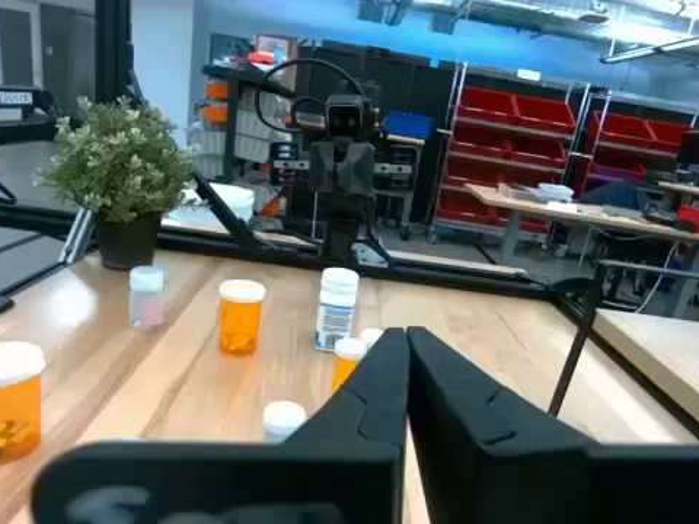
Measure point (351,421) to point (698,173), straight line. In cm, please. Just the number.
502.2
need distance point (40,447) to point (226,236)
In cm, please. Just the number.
49.1
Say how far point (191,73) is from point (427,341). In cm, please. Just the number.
474.2
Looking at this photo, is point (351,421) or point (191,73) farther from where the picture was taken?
point (191,73)
